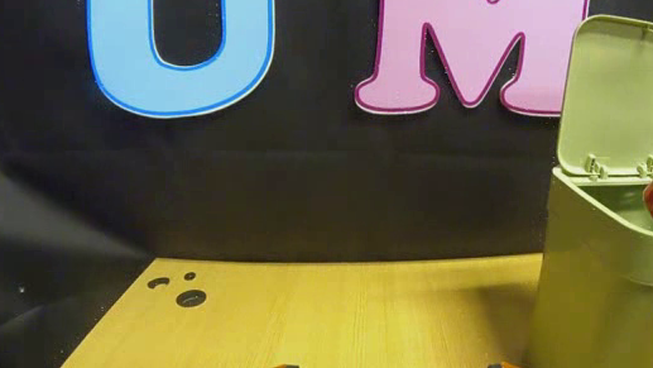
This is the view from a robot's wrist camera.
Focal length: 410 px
Question: please estimate depth for the point at x=595, y=44
[A] 0.326 m
[B] 0.502 m
Answer: [A]

Question: I'm trying to figure out how much farther back the point at x=264, y=220 is than the point at x=361, y=3. Any idea?
[A] 0.283 m
[B] 0.426 m
[C] 0.188 m
Answer: [C]

Question: What is the depth value of the point at x=351, y=189?
[A] 1.051 m
[B] 0.613 m
[C] 0.358 m
[D] 0.209 m
Answer: [B]

